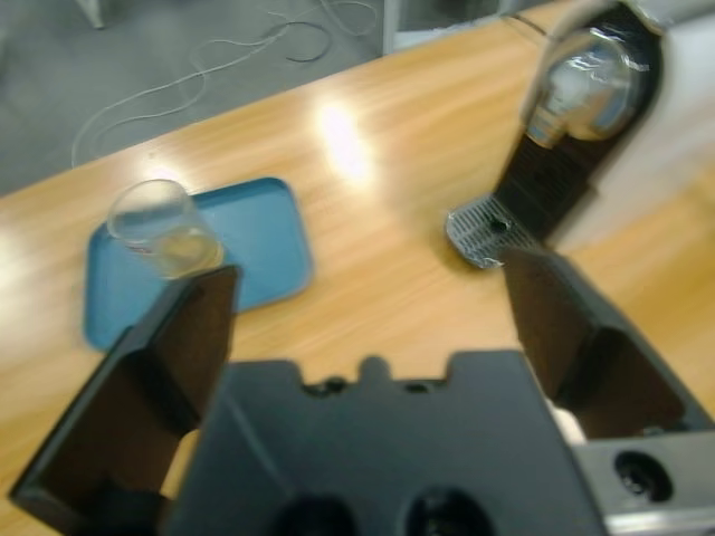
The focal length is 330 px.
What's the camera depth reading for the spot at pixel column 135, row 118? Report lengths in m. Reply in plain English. I'd estimate 1.650 metres.
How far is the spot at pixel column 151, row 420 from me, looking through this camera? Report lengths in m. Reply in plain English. Depth: 0.077 metres.
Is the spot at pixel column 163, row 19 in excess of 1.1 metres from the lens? Yep
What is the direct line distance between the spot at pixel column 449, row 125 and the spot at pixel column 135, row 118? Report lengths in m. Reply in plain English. It comes to 1.856 metres.
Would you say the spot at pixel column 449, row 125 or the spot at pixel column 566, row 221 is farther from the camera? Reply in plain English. The spot at pixel column 449, row 125 is the more distant one.
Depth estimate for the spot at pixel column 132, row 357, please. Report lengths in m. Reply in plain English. Somewhere near 0.071 metres.
